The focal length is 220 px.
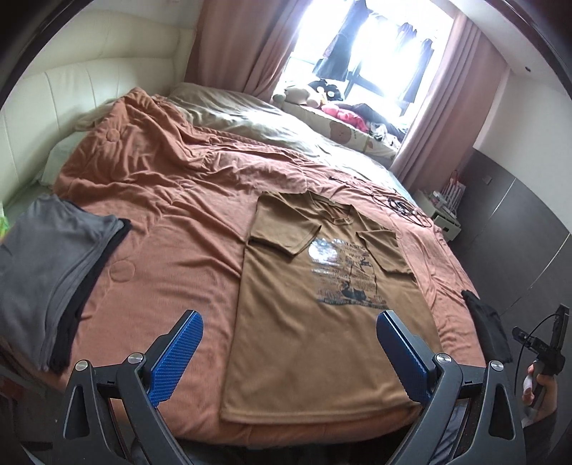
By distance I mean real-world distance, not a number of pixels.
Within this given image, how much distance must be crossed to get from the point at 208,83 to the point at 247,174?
3.939 ft

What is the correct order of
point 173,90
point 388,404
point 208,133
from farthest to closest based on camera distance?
point 173,90 → point 208,133 → point 388,404

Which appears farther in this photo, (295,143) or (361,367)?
(295,143)

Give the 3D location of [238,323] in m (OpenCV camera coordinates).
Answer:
(-0.079, 0.127, 0.349)

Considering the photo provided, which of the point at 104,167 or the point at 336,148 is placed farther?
the point at 336,148

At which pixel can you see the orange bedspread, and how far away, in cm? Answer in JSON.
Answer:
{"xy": [172, 229], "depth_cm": 46.1}

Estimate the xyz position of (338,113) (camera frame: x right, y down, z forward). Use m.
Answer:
(0.450, -1.168, 1.622)

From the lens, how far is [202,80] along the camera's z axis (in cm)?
123.1

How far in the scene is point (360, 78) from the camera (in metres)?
1.797

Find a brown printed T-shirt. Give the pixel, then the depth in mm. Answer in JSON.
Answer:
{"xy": [315, 322], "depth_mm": 401}

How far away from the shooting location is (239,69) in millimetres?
1190

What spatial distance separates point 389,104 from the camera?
1.941 meters

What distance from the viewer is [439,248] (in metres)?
0.811

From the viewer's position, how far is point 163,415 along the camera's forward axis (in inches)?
7.81

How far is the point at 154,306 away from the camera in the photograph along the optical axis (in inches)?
12.61

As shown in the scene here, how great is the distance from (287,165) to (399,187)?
94.3cm

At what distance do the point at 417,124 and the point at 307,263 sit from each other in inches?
66.71

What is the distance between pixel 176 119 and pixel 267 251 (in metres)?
0.720

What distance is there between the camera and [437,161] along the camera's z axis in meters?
1.551
